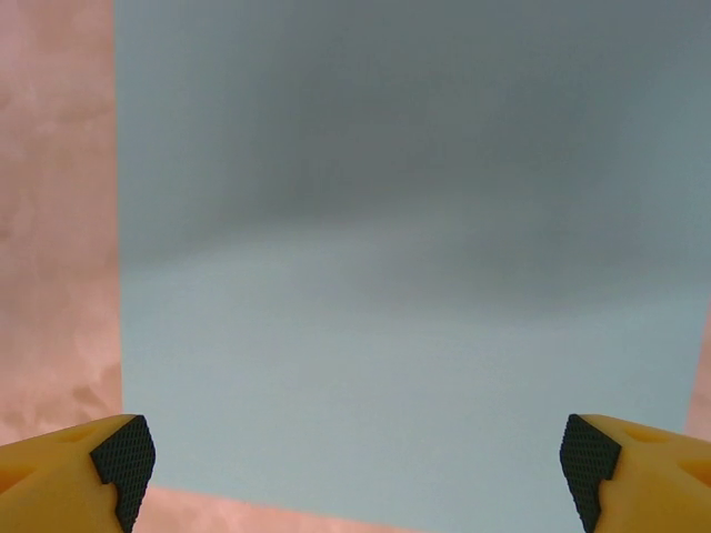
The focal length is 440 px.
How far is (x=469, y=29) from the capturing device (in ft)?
0.43

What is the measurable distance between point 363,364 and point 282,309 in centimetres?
3.4

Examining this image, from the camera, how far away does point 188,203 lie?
0.499 ft

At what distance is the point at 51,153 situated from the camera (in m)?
0.16

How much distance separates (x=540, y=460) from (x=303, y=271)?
0.10m

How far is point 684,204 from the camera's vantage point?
0.13 m

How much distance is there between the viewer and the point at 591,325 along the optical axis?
0.451 feet

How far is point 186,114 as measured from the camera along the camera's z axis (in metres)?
0.15

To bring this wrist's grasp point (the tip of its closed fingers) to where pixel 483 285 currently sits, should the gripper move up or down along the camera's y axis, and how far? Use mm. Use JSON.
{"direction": "up", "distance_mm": 31}

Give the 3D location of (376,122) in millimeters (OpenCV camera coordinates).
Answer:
(6, -47, 138)

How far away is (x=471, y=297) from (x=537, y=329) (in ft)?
0.08

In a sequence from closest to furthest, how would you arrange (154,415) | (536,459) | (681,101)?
(681,101), (536,459), (154,415)

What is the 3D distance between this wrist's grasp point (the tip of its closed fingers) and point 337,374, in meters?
0.06

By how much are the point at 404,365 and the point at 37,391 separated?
5.84 inches

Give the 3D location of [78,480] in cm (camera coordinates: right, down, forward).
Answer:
(-4.5, 3.4, 7.1)

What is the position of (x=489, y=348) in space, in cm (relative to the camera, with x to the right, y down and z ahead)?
(4.4, 2.5, 14.4)

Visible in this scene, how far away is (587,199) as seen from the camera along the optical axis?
5.20 inches

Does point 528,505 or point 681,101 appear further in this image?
point 528,505

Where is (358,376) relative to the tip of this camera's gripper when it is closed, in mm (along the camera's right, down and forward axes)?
(0, 1, 59)

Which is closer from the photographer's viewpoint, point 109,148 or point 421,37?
point 421,37

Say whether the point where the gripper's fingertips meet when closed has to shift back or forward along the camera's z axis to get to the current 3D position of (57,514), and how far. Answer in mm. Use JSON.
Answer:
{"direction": "back", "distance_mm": 28}

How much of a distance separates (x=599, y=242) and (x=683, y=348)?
42mm

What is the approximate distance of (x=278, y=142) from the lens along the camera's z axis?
0.472 feet

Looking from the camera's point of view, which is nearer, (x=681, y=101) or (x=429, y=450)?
(x=681, y=101)

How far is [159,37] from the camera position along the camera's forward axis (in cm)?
14.4

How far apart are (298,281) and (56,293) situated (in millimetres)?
97

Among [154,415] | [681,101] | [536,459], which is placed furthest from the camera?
[154,415]
